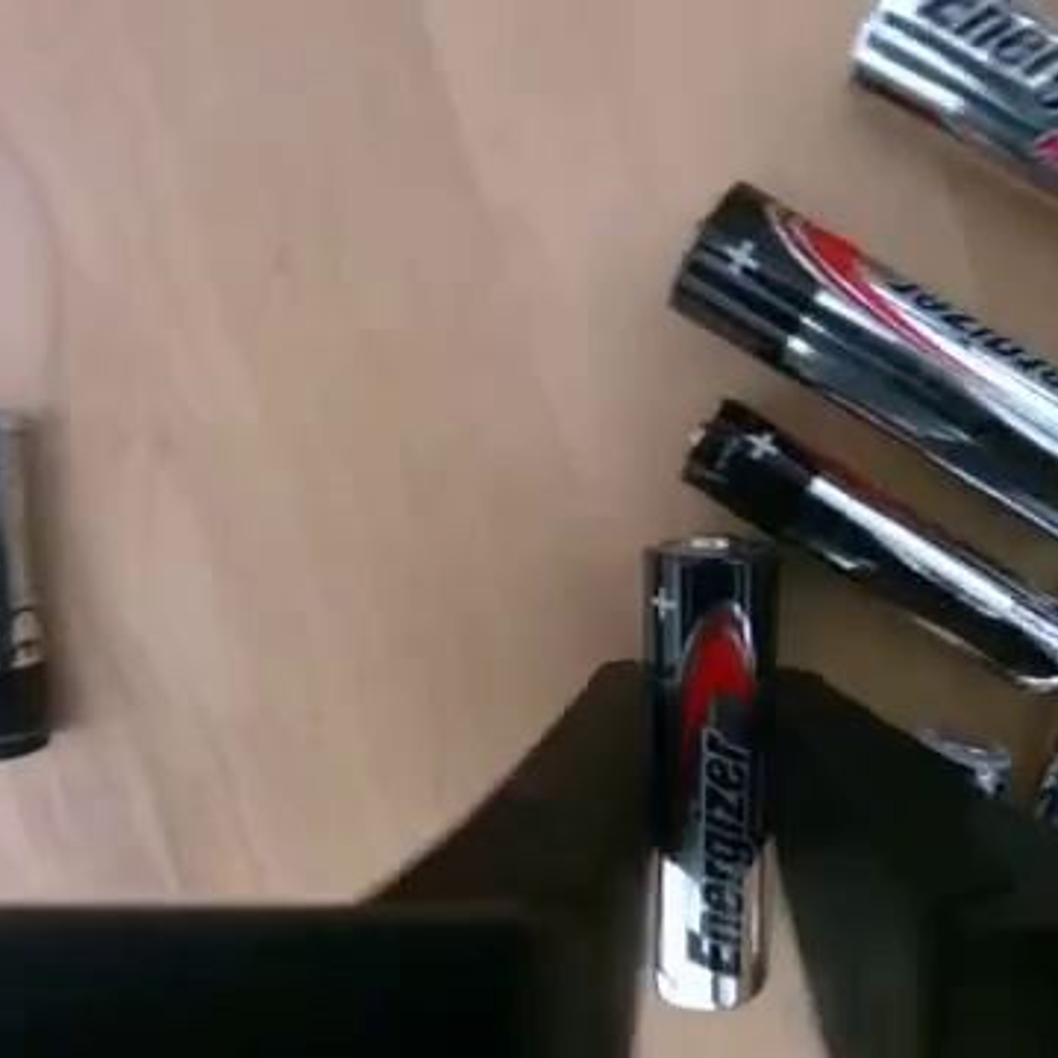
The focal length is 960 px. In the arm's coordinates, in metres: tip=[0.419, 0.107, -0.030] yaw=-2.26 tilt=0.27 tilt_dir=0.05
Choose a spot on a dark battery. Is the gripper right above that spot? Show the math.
Dark battery: at (774, 483)
Where the gripper would land: (730, 706)
Error right in the image ~ 0.006 m
Error up in the image ~ 0.028 m
Image right, in the arm's axes = (cos(yaw), sin(yaw)) = (cos(-2.26), sin(-2.26)) = (-0.636, -0.772)
Image up, in the arm's axes = (-sin(yaw), cos(yaw)) = (0.772, -0.636)
Move = error right * image right + error up * image up = 0.006 * (-0.636, -0.772) + 0.028 * (0.772, -0.636) = (0.018, -0.022) m
Target = tip + move = (0.419, 0.107) + (0.018, -0.022) = (0.437, 0.085) m
Distance to move = sqrt(0.018**2 + (-0.022)**2) = 0.028 m
Lined up (within 0.02 m)? 0.028 >= 0.02, so no
